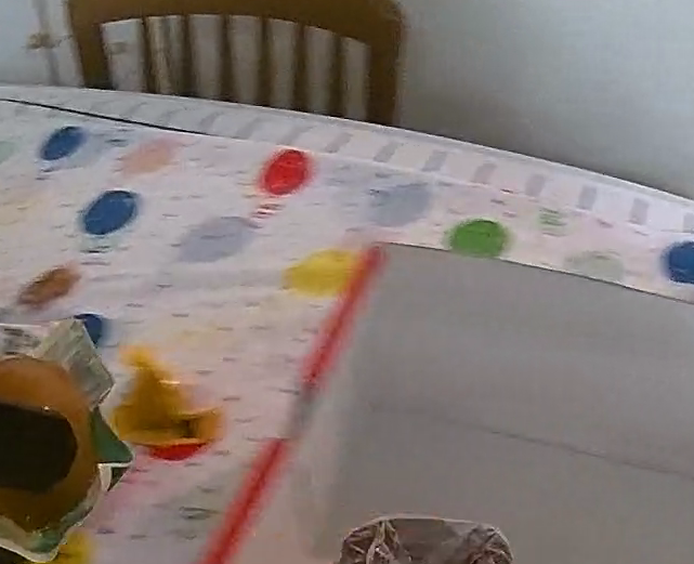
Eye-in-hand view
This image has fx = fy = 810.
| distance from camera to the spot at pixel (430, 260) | 34cm |
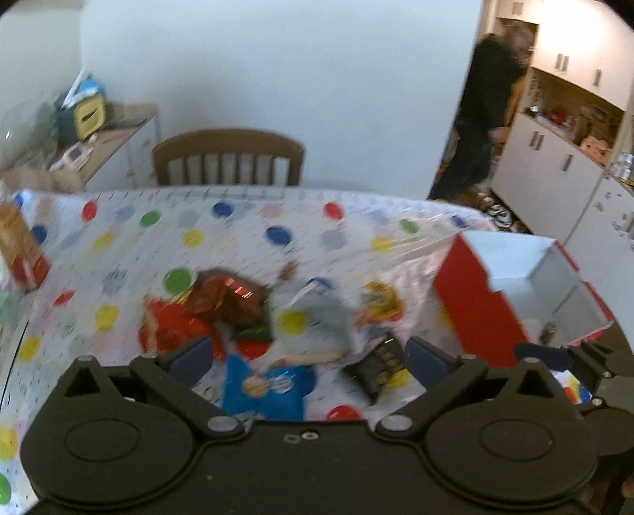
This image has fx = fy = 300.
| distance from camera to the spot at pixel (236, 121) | 101cm |
